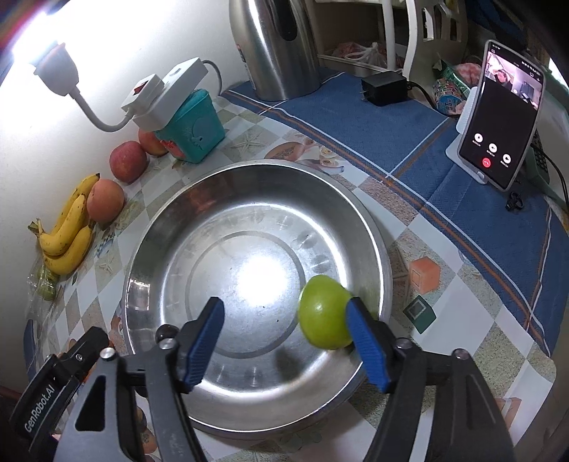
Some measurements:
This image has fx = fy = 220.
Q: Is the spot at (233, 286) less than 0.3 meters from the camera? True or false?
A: True
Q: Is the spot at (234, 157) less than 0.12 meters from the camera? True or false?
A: False
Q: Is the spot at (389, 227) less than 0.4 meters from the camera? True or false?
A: True
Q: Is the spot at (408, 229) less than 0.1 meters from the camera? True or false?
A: False
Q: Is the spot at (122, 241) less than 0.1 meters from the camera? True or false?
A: False
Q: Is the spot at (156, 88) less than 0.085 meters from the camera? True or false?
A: False
